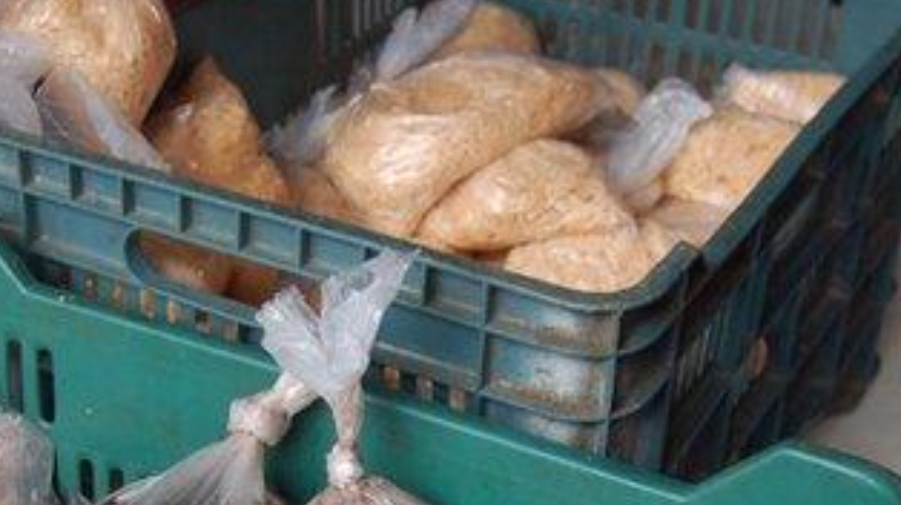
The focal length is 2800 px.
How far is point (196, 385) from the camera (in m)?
1.292
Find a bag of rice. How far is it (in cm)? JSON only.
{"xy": [449, 130], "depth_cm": 147.1}
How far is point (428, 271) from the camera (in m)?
1.253
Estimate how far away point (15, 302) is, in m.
1.329
